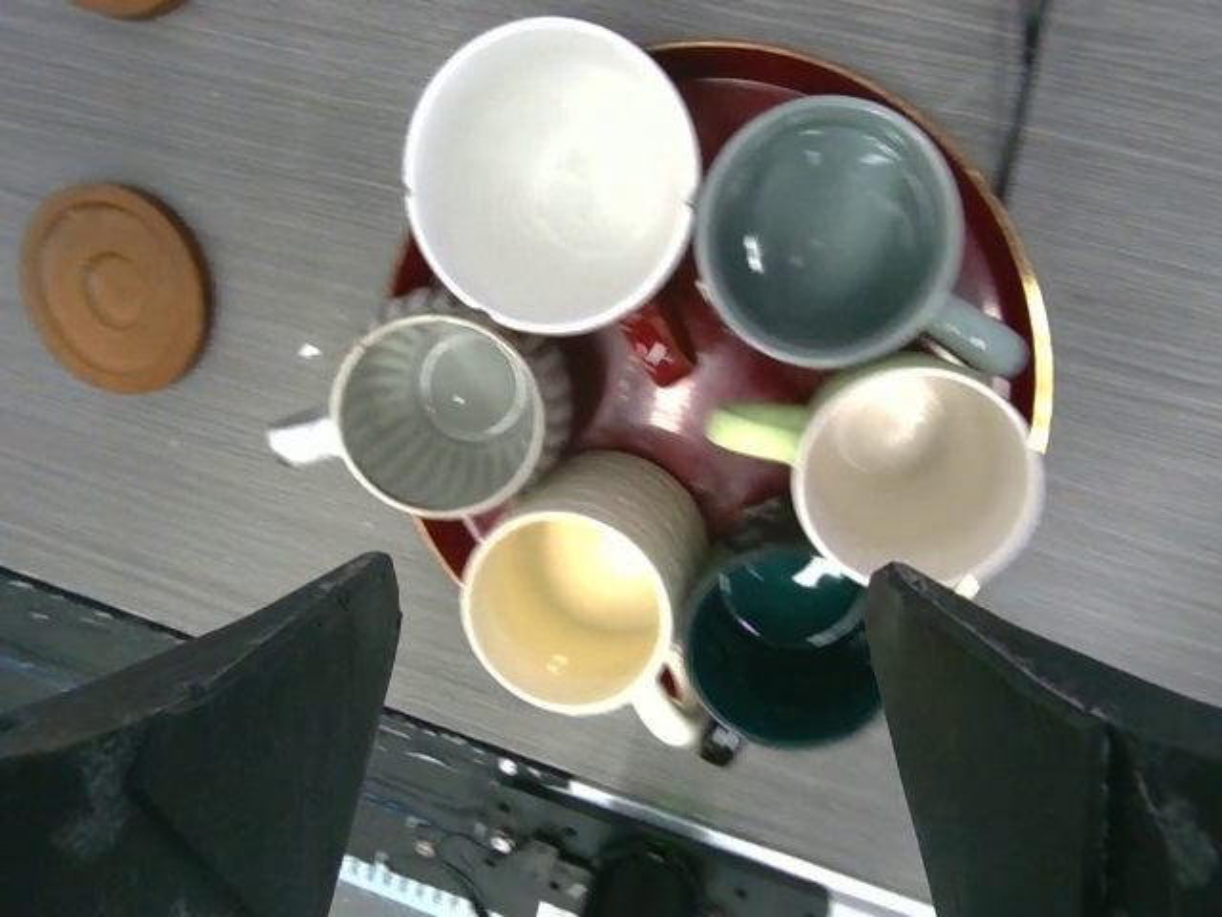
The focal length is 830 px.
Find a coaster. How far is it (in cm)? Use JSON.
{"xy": [113, 272], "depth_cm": 43.4}
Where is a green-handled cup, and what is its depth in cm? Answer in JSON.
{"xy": [917, 472], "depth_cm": 34.8}
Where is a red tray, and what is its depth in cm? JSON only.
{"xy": [737, 77], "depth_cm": 35.1}
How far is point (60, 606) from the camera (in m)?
0.51
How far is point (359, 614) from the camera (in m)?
0.12
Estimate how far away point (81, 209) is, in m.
0.42
